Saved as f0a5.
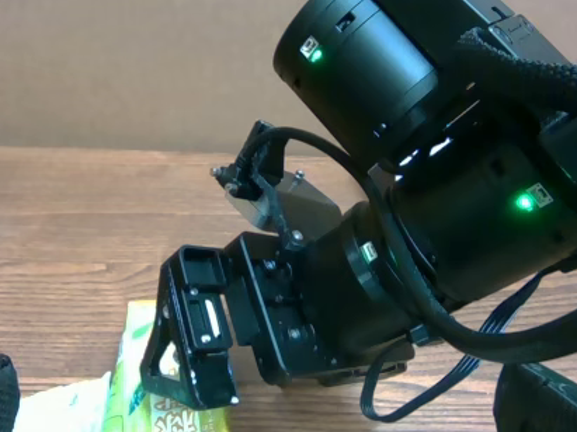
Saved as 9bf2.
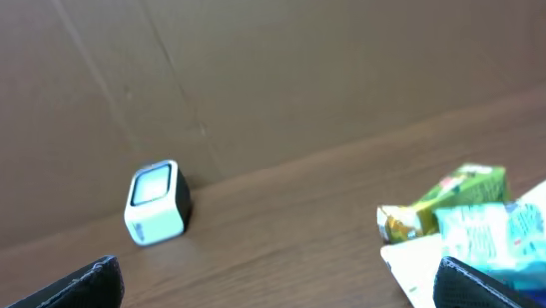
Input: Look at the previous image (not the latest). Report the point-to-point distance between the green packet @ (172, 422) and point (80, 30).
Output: about 493 millimeters
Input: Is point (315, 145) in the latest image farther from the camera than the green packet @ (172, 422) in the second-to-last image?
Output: yes
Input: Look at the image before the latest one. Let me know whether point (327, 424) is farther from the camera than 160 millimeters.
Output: yes
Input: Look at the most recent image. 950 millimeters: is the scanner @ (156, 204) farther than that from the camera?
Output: no
